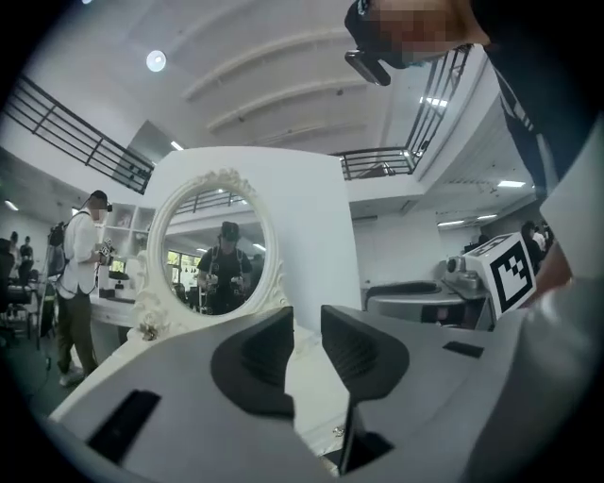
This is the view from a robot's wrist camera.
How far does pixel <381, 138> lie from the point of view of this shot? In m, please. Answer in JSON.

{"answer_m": 3.279}

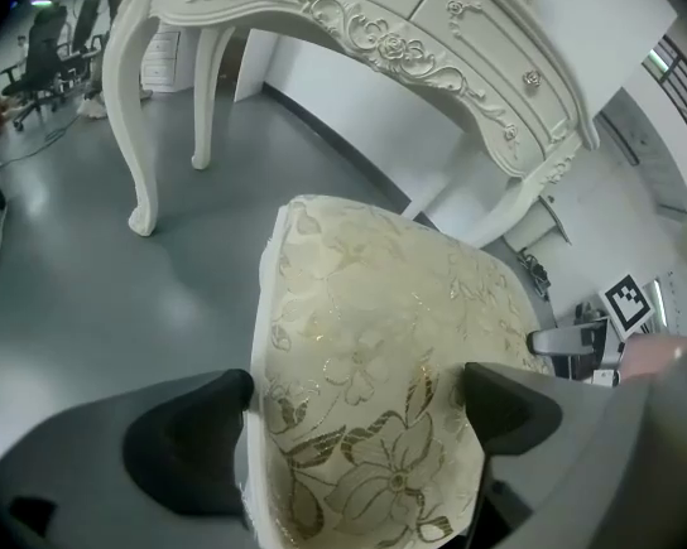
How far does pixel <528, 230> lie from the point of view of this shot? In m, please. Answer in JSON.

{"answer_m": 1.803}

